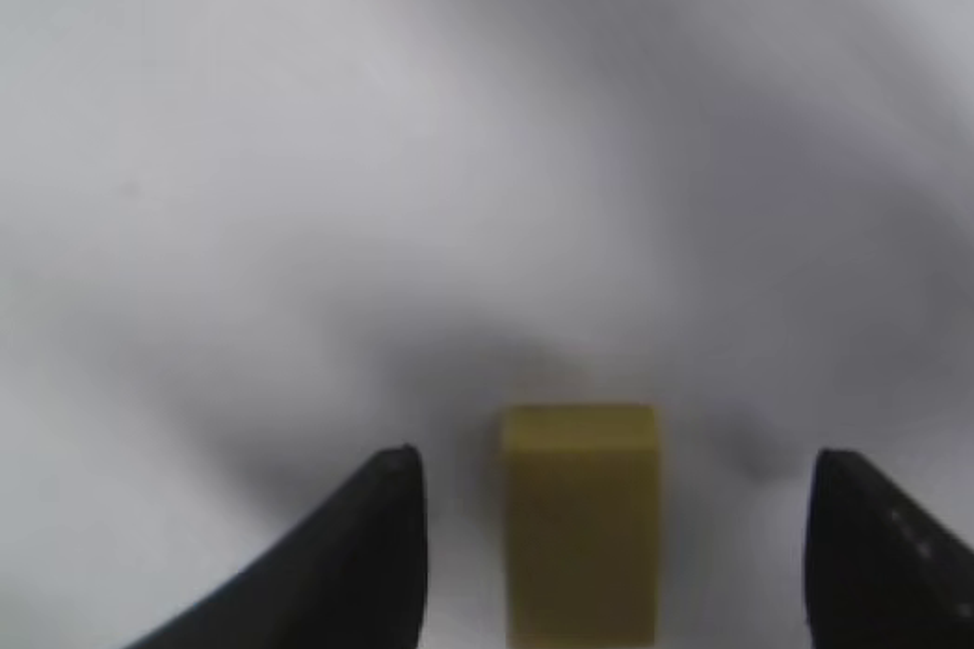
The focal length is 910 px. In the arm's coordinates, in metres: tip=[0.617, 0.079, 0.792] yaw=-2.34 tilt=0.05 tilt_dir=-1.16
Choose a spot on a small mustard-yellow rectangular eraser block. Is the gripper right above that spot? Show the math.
Small mustard-yellow rectangular eraser block: pixel (580, 553)
Going straight down, the gripper lands at: (611, 504)
Error right in the picture ≈ -0.004 m
Error up in the picture ≈ -0.007 m
Picture right, in the arm's axes = (cos(yaw), sin(yaw)) = (cos(-2.34), sin(-2.34)) = (-0.696, -0.718)
Picture up, in the arm's axes = (-sin(yaw), cos(yaw)) = (0.718, -0.696)
Move = error right · picture right + error up · picture up = -0.004 · (-0.696, -0.718) + (-0.007) · (0.718, -0.696) = (-0.002, 0.008) m
Target = tip + move = (0.617, 0.079) + (-0.002, 0.008) = (0.615, 0.087) m
Length of the move = √((-0.002)² + 0.008²) = 0.008 m
Lined up (within 0.02 m)? 0.008 < 0.02, so yes
